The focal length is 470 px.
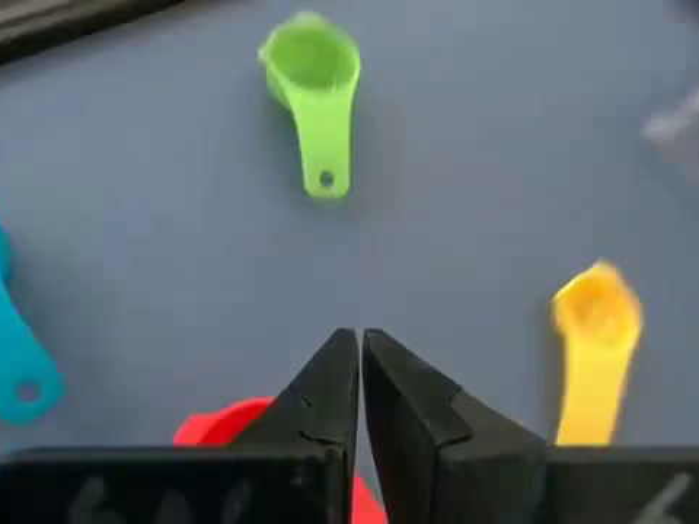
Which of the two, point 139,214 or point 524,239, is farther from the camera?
point 524,239

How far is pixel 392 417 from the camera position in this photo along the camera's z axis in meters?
0.078

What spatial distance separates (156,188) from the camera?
1.005 ft

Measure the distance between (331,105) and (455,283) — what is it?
14.6 cm

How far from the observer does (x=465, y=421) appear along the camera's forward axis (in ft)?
0.213

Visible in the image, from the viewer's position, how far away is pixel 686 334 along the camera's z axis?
337mm

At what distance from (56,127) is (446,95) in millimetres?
292

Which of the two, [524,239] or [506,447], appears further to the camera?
[524,239]

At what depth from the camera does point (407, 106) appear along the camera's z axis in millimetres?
373

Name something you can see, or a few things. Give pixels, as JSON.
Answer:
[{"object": "red cup", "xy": [211, 427]}]

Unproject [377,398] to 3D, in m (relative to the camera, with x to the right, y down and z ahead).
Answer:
(0.005, 0.025, 0.087)

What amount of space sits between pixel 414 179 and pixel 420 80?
0.308 feet

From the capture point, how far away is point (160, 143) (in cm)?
32.2

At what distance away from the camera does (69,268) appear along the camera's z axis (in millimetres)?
273

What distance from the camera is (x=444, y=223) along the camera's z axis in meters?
0.338

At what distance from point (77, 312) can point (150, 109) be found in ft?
0.511

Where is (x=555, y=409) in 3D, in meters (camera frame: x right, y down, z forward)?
(0.126, 0.091, 0.296)

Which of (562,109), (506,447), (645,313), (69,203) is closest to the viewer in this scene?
(506,447)
